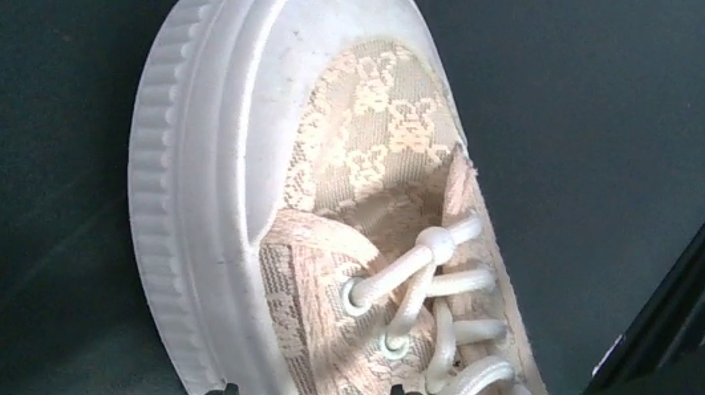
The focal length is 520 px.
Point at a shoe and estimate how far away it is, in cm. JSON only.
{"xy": [307, 208], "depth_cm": 11.7}
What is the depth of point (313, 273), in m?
0.116
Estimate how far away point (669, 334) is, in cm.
35.7
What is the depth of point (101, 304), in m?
0.134
